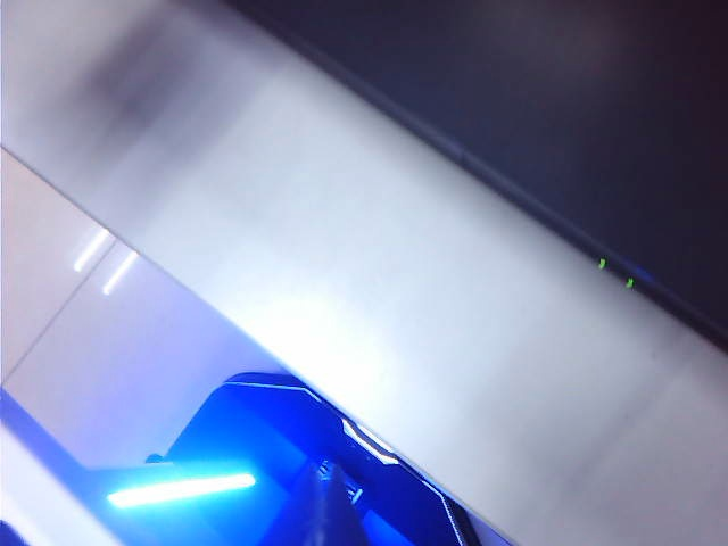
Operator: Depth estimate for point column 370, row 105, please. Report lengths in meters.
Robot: 0.228 m
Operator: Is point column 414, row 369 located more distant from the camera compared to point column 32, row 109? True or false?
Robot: False
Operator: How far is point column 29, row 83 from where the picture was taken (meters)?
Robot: 0.262 m
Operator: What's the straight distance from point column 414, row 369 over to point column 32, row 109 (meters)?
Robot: 0.228 m
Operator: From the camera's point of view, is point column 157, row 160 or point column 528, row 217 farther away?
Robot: Point column 157, row 160
